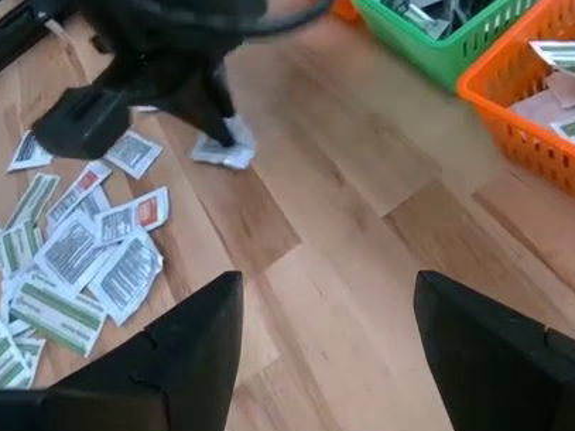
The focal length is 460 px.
The spot at pixel (x=444, y=16) is at a depth of 273 mm.
The camera's distance to the spot at pixel (x=407, y=421) comes out to 206 mm.
From the camera's viewpoint, the farther of the spot at pixel (x=81, y=245) and the spot at pixel (x=547, y=276) is the spot at pixel (x=81, y=245).
Seen from the camera, the spot at pixel (x=339, y=12) lies at a depth of 336 mm.
Straight-line distance, the spot at pixel (x=339, y=12) to the spot at pixel (x=407, y=421): 276 mm.
From where the picture was taken, the spot at pixel (x=366, y=297) is about 240 mm away.
Taking depth into account, the spot at pixel (x=444, y=16) and the spot at pixel (x=81, y=245) are 294 mm apart.
